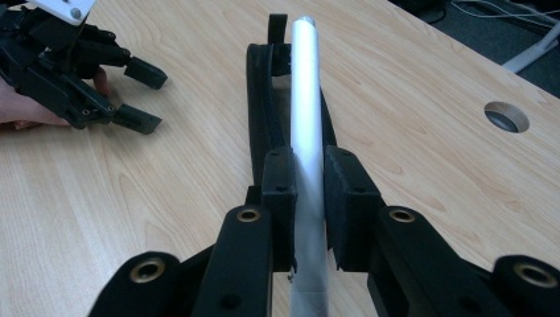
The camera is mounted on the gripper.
Depth-wise, the spot at pixel [437, 193] or the spot at pixel [480, 127]: which comes first? The spot at pixel [437, 193]
Can you tell how much farther the camera is from the spot at pixel [514, 69] than from the spot at pixel [28, 297]? 45.2 inches
Going by depth from the camera, is the spot at pixel [123, 20] the nearer one relative to the spot at pixel [303, 79]? Answer yes or no. No
How far into the scene is the spot at pixel [445, 205], counting from the camera? 10.6 inches
